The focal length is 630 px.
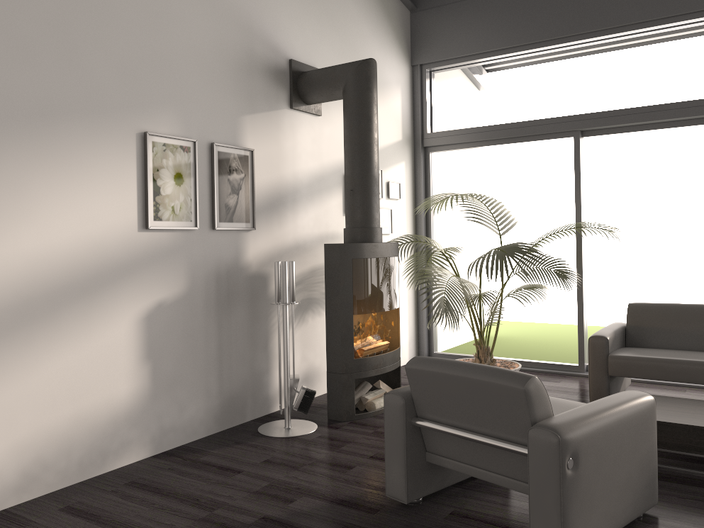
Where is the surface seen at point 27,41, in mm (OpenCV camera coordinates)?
(-1627, -1115, 3111)

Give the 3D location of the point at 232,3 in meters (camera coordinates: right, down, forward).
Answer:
(-0.83, -1.81, 4.30)

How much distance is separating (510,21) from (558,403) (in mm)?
4061

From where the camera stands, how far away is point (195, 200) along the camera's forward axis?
13.2 ft

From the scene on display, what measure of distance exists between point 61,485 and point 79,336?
0.77 metres

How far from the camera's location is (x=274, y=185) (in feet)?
15.4

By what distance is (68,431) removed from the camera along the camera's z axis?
3.33 meters

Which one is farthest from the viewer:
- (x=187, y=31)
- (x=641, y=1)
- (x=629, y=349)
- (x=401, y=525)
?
(x=641, y=1)

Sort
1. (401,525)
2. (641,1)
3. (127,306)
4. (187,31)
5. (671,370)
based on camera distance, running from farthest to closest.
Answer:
(641,1) → (671,370) → (187,31) → (127,306) → (401,525)

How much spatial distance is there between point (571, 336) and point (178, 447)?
552cm

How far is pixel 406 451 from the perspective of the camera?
9.64 ft

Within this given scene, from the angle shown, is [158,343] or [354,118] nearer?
[158,343]

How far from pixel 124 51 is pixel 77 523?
2.50 metres

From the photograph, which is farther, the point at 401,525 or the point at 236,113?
the point at 236,113

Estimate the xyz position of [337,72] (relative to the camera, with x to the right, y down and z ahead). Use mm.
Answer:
(-106, -1433, 4650)

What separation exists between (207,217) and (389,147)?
2518 mm

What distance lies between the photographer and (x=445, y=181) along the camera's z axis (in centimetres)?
716

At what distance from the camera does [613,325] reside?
4969mm

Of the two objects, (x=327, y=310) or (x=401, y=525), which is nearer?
(x=401, y=525)

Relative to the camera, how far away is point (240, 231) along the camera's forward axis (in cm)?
439

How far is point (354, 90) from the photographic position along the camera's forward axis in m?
4.57

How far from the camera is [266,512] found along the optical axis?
2.96m

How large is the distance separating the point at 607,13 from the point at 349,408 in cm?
402
